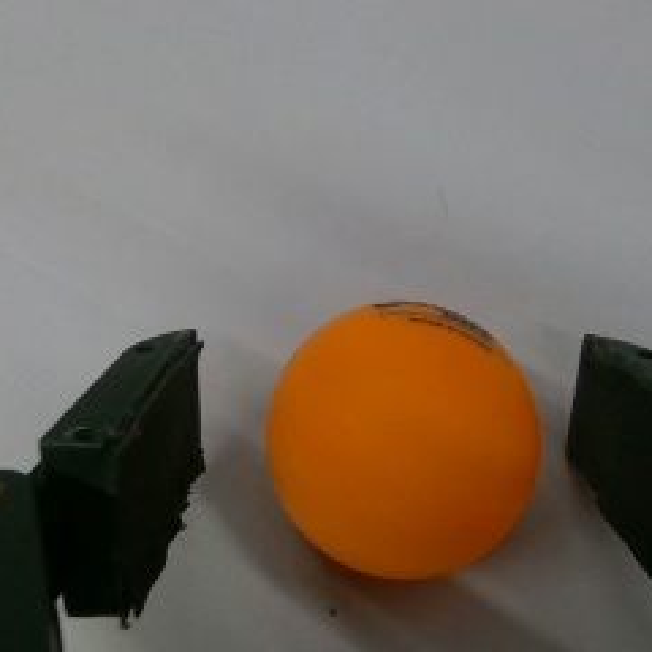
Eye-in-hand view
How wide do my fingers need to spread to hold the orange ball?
The orange ball: about 3.8 cm.
